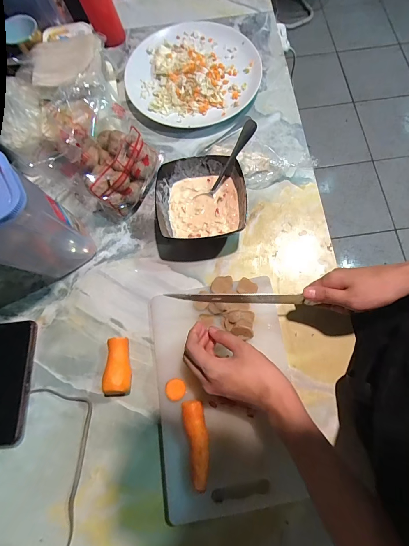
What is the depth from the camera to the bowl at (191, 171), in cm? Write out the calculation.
Edge pixels: (155, 200), (247, 200)
Real span across the line of sight ≈ 15.3 cm
Apparent span = 247 − 155 = 92 px
Focal length ≈ 290 px
Depth = focal length × real span ÷ apparent span = 290 × 15.3 ÷ 92 = 48.2 cm
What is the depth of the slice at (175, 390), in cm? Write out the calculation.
Edge pixels: (175, 378), (175, 402)
Real span across the line of sight ≈ 3.4 cm
Apparent span = 402 − 378 = 24 px
Depth = focal length × real span ÷ apparent span = 290 × 3.4 ÷ 24 = 41.1 cm
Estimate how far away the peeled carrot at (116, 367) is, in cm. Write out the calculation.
Edge pixels: (116, 337), (116, 396)
Real span across the line of sight ≈ 8.6 cm
Apparent span = 396 − 337 = 59 px
Depth = focal length × real span ÷ apparent span = 290 × 8.6 ÷ 59 = 42.3 cm
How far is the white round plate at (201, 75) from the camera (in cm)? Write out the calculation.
Edge pixels: (123, 77), (262, 76)
Real span across the line of sight ≈ 28.1 cm
Apparent span = √((262 − 123)² + (77 − 76)²) = 139 px
Depth = focal length × real span ÷ apparent span = 290 × 28.1 ÷ 139 = 58.6 cm
